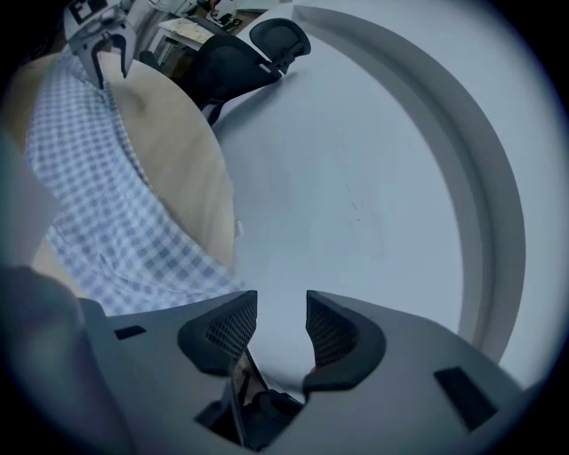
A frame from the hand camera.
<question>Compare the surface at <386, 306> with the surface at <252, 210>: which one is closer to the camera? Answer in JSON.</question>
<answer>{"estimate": "surface at <386, 306>"}</answer>
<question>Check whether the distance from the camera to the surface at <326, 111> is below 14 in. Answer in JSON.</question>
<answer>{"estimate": false}</answer>
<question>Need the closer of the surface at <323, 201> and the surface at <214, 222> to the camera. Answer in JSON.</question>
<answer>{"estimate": "surface at <214, 222>"}</answer>
